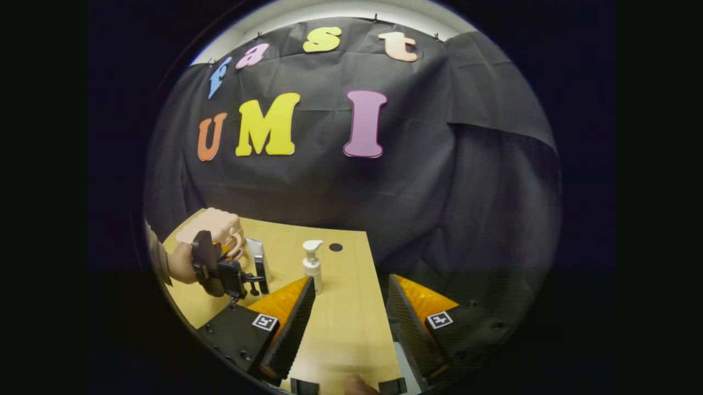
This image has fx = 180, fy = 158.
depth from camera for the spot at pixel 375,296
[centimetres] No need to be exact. The depth is 49 centimetres.
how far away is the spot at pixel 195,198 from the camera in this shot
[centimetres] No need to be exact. It's about 73 centimetres away.
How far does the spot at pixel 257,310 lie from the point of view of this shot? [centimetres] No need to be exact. Close to 9 centimetres.
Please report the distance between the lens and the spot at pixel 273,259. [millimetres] About 601 millimetres.
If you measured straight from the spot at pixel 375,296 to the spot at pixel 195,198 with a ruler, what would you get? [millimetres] Somewhere around 1040 millimetres.
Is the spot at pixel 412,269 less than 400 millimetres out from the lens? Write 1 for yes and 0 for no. 0
